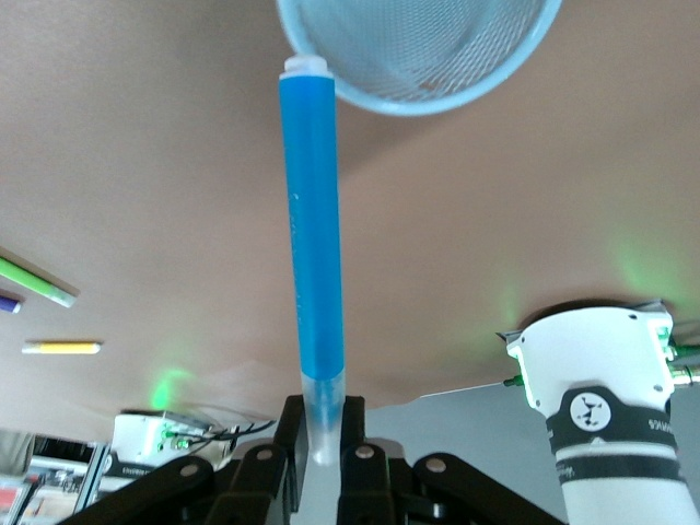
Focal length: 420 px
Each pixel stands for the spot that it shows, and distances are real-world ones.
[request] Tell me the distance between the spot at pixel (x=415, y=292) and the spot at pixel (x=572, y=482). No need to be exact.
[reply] About 25 centimetres
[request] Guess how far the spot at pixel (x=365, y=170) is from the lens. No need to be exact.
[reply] About 33 centimetres
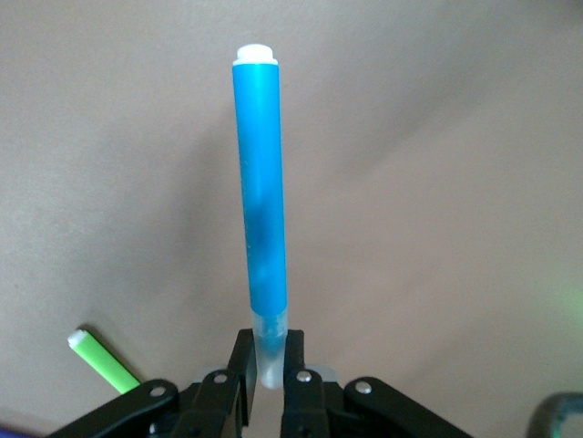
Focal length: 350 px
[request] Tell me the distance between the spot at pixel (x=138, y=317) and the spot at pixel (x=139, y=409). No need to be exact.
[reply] About 21 centimetres
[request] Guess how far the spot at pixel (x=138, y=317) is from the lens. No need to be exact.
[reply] About 29 centimetres
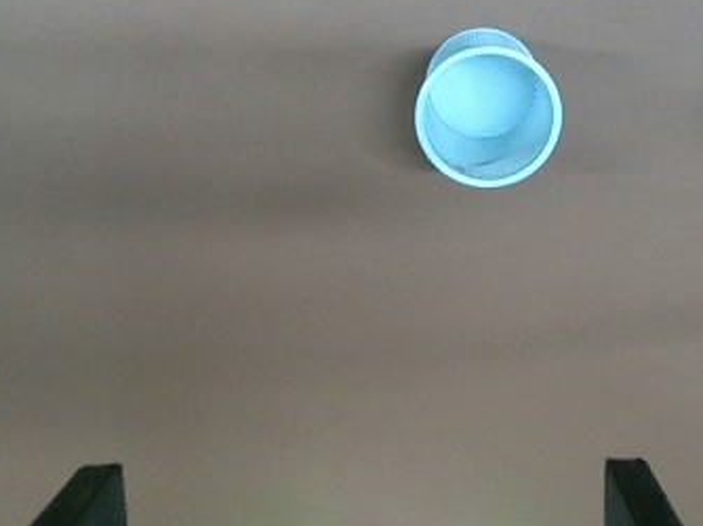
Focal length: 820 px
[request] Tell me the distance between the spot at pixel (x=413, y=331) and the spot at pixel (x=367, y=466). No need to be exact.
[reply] About 14 centimetres
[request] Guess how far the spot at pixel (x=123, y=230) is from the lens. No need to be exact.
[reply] About 65 centimetres
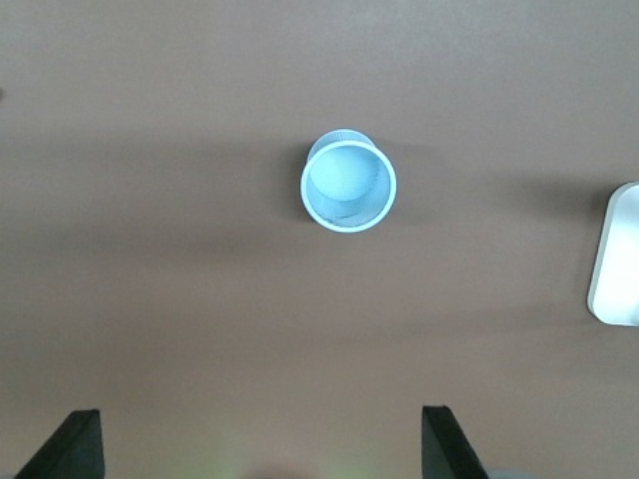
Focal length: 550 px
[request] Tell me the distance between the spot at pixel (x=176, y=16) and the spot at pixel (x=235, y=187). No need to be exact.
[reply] About 19 centimetres
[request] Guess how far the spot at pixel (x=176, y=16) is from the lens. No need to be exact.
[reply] About 55 centimetres
